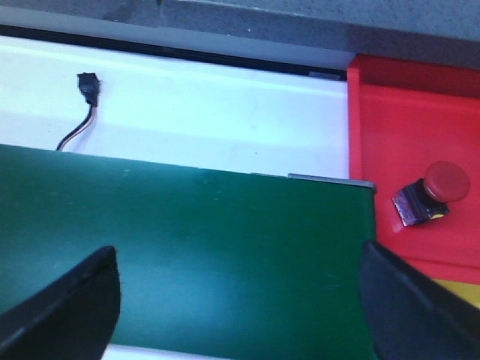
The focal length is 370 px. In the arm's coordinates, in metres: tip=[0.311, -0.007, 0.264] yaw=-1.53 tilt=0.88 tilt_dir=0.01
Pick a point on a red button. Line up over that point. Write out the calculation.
Red button: pixel (447, 183)
Where the gripper would land: (238, 335)
Gap right in the image ≈ 0.181 m
Gap up in the image ≈ 0.118 m
Image right, in the arm's axes = (cos(yaw), sin(yaw)) = (cos(-1.53), sin(-1.53)) = (0.041, -0.999)
Image up, in the arm's axes = (-sin(yaw), cos(yaw)) = (0.999, 0.041)
Move = gap right × image right + gap up × image up = 0.181 × (0.041, -0.999) + 0.118 × (0.999, 0.041) = (0.125, -0.176) m
New position = tip + move = (0.311, -0.007) + (0.125, -0.176) = (0.436, -0.183) m
Length of the move = √(0.125² + (-0.176)²) = 0.216 m
Lined up to begin with (within 0.02 m)? 0.216 ≥ 0.02, so no
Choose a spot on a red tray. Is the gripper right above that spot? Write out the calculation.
Red tray: pixel (414, 112)
Where the gripper would land: (238, 335)
Gap right in the image ≈ 0.215 m
Gap up in the image ≈ 0.249 m
Image right, in the arm's axes = (cos(yaw), sin(yaw)) = (cos(-1.53), sin(-1.53)) = (0.041, -0.999)
Image up, in the arm's axes = (-sin(yaw), cos(yaw)) = (0.999, 0.041)
Move = gap right × image right + gap up × image up = 0.215 × (0.041, -0.999) + 0.249 × (0.999, 0.041) = (0.258, -0.205) m
New position = tip + move = (0.311, -0.007) + (0.258, -0.205) = (0.569, -0.212) m
Length of the move = √(0.258² + (-0.205)²) = 0.330 m
Lined up (within 0.02 m)? 0.330 ≥ 0.02, so no
